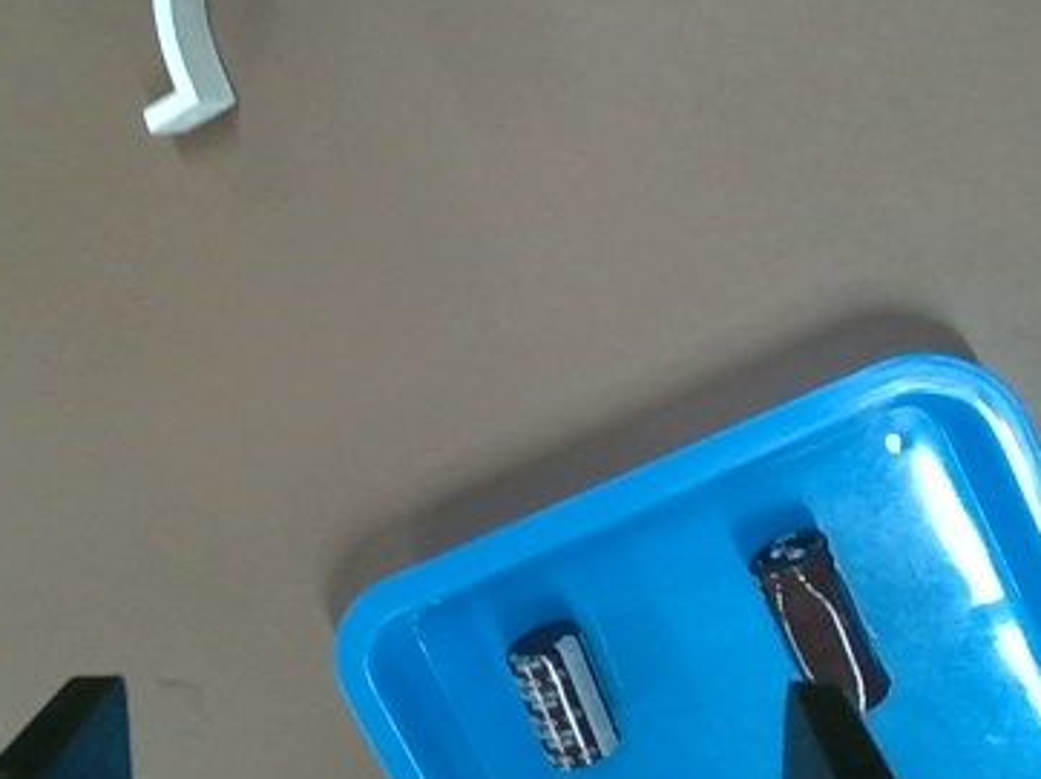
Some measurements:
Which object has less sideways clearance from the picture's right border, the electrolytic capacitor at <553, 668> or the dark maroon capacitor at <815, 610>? the dark maroon capacitor
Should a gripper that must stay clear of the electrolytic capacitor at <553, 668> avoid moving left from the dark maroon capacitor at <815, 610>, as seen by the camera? yes
